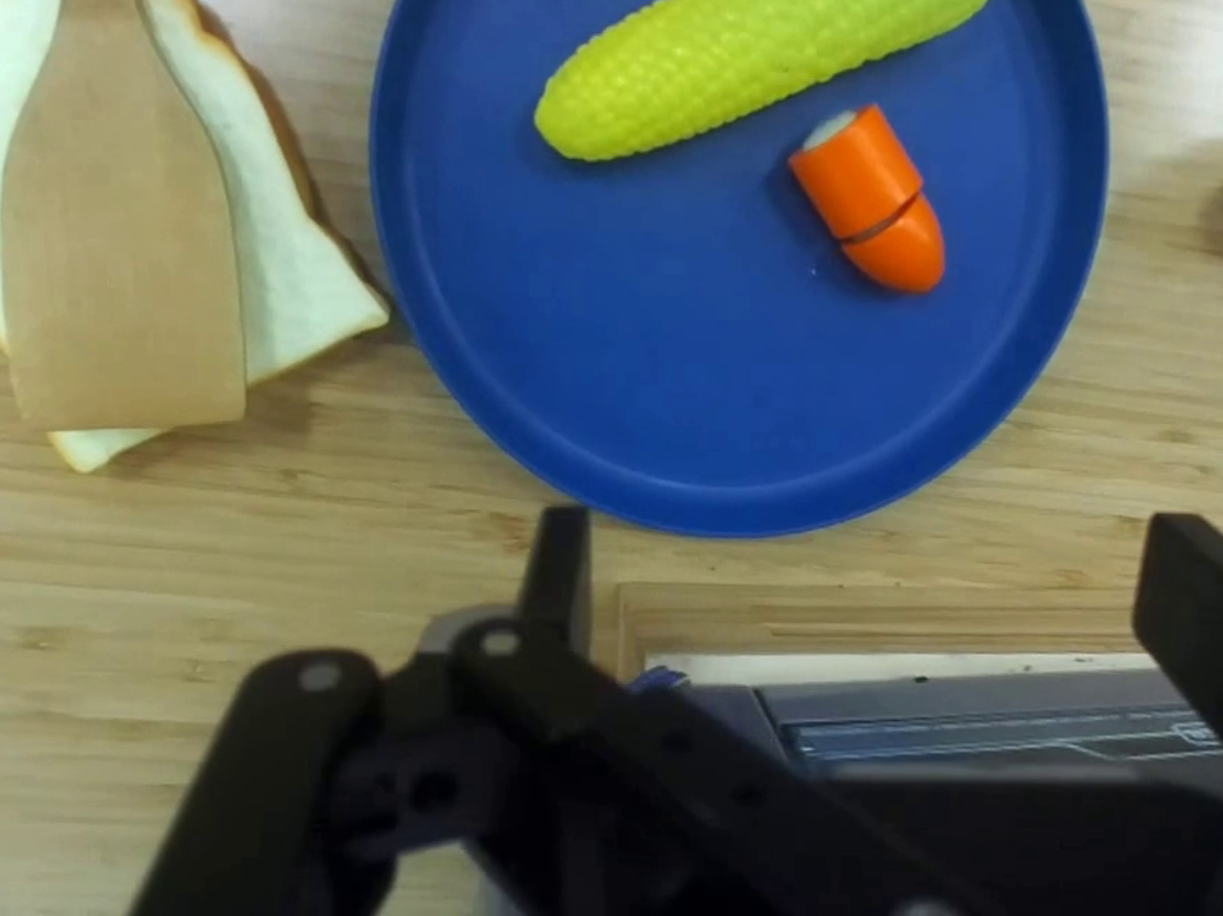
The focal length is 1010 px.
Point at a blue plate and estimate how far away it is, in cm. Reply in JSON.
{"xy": [730, 393], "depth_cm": 35.6}
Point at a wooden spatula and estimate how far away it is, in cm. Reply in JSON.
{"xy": [122, 299], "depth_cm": 28.3}
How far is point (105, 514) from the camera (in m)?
0.331
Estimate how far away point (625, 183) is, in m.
0.336
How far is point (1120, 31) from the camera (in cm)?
35.6
